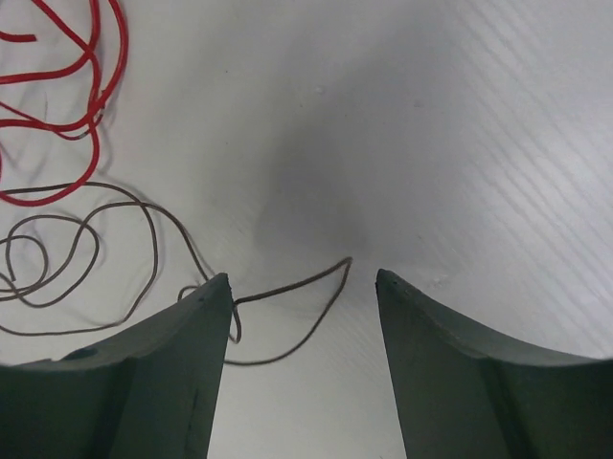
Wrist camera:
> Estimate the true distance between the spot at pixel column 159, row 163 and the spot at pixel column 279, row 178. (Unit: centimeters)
Approximately 5.7 cm.
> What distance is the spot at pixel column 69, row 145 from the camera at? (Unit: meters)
Around 0.178 m.
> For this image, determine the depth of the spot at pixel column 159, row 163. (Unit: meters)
Close to 0.169 m.
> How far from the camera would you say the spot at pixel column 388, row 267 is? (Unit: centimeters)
Approximately 16.2 cm.
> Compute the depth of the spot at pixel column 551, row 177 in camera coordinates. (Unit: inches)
Close to 5.1 in.
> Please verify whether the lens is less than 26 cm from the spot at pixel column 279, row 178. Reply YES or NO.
YES.
